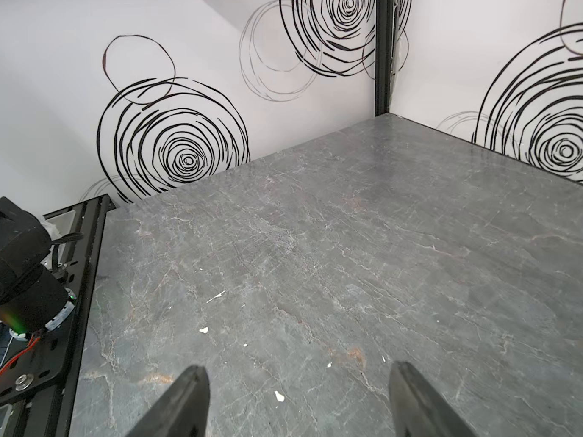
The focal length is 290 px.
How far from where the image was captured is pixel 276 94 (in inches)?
26.71

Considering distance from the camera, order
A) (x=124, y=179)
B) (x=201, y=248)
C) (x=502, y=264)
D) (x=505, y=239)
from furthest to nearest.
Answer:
1. (x=124, y=179)
2. (x=201, y=248)
3. (x=505, y=239)
4. (x=502, y=264)

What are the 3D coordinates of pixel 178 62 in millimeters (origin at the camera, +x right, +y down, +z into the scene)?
(-227, -295, 573)

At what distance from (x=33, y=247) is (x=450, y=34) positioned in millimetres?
778

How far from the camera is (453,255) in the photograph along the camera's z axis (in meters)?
0.356

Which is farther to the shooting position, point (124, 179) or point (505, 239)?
point (124, 179)

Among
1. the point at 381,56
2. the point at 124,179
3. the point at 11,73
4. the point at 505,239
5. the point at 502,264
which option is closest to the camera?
the point at 502,264

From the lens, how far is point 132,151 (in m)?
0.614

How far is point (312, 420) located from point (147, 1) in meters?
0.653

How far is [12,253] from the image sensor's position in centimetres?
29.7

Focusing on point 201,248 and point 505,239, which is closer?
point 505,239

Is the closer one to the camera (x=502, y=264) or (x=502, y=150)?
(x=502, y=264)

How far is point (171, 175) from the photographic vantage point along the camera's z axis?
2.189 ft

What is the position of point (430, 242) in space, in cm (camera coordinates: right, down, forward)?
(18.8, 3.0, 37.9)

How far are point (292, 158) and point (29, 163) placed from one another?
0.513m

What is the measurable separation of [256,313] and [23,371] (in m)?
0.257

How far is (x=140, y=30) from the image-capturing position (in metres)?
0.526

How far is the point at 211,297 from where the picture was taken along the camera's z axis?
368mm

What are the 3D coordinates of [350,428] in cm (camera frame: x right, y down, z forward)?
(4.9, 16.4, 23.9)

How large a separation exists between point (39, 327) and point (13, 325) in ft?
0.077

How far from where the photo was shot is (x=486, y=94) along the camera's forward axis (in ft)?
1.815

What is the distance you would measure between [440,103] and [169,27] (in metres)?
0.599

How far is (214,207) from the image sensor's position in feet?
1.734
